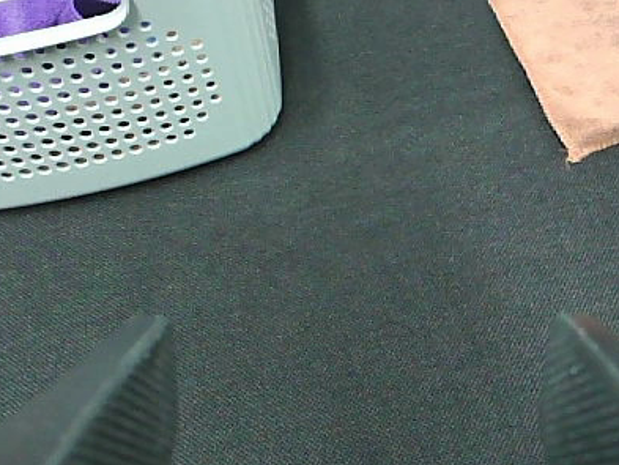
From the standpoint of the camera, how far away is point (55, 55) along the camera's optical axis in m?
0.38

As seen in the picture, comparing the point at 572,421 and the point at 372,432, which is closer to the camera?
the point at 572,421

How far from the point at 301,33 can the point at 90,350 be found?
0.838 feet

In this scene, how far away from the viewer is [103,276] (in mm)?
447

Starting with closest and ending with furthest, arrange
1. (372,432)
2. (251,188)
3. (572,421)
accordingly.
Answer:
(572,421), (372,432), (251,188)

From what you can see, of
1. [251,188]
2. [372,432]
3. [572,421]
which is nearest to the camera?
[572,421]

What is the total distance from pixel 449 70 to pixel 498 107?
0.150ft

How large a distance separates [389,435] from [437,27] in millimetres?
284

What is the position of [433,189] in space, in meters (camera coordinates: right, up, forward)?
(0.072, 0.024, 0.446)

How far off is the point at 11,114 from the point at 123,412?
1.117 ft

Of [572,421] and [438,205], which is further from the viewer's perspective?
[438,205]

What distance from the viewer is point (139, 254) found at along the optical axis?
45.2 cm

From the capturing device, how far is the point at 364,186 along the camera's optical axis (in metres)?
0.46

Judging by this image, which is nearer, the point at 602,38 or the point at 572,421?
the point at 572,421

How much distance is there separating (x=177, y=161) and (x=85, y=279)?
0.276ft

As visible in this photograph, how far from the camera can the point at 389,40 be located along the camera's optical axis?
1.713 feet

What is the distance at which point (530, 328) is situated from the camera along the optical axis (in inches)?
15.33

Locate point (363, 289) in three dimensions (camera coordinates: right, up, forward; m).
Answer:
(0.029, -0.030, 0.417)

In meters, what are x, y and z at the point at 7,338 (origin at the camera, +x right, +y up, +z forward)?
(-0.160, -0.055, 0.433)

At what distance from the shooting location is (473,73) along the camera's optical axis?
493mm

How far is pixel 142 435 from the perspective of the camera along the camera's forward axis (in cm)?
11.0

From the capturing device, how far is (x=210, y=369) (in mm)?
405

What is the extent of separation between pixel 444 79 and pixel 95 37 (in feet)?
0.74
